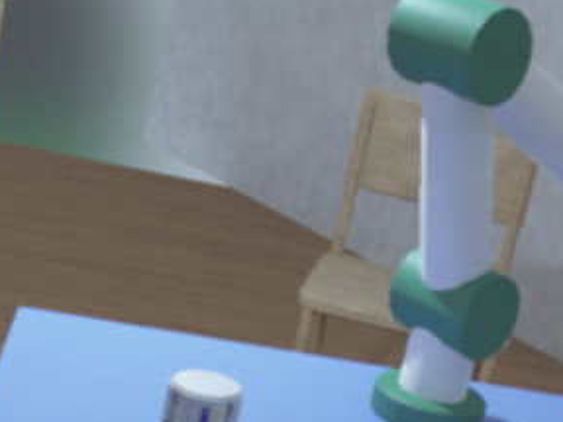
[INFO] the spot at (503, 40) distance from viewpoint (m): 1.30
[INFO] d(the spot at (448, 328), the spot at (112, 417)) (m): 0.38
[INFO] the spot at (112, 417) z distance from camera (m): 1.33
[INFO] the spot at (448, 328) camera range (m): 1.42
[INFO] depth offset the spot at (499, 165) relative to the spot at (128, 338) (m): 1.27
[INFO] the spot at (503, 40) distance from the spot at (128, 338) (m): 0.59
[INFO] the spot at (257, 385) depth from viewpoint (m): 1.50
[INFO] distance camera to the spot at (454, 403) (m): 1.47
